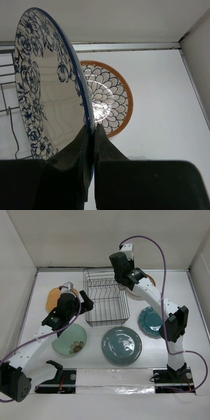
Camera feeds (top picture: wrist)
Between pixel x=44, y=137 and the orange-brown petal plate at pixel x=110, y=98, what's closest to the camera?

Pixel x=44, y=137

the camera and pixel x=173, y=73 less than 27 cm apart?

Nope

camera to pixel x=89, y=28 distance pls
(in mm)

Around 471 mm

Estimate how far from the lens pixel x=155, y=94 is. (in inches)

Around 20.6 in

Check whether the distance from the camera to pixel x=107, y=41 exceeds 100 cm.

Nope

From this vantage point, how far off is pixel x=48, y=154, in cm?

Around 24.1 cm

